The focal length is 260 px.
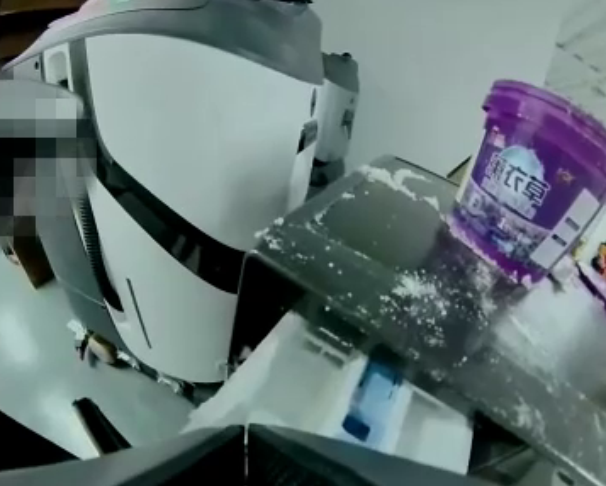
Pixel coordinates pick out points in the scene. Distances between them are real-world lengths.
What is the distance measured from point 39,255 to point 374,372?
1548 mm

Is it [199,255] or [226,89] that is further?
[199,255]

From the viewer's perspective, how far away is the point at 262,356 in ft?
0.500

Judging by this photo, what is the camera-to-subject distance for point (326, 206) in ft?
0.793

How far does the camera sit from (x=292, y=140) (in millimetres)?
436

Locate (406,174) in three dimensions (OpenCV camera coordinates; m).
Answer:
(0.172, -0.116, 0.433)

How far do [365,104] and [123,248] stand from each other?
1240mm

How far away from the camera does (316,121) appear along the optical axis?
1.787 ft

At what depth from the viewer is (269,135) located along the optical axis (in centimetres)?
37.2

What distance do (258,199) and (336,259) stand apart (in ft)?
0.881

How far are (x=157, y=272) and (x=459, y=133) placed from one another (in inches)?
56.30

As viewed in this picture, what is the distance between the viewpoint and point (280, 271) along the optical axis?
156 mm

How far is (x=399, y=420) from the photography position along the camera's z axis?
14.1 centimetres

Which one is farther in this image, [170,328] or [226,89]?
[170,328]

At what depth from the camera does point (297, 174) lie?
0.514m

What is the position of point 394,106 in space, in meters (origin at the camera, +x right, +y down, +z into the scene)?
(0.447, -0.654, 1.210)

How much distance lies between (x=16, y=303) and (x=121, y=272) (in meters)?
1.179

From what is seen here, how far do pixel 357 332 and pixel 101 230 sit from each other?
47.4 cm

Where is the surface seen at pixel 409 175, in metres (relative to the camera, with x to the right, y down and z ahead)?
(0.178, -0.114, 0.434)

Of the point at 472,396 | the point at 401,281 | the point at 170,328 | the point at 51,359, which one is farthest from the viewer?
the point at 51,359

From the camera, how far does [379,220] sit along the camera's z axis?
24.9cm

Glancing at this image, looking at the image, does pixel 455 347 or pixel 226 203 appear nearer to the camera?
pixel 455 347

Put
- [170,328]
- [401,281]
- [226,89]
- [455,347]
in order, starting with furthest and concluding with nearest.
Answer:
[170,328] > [226,89] > [401,281] > [455,347]
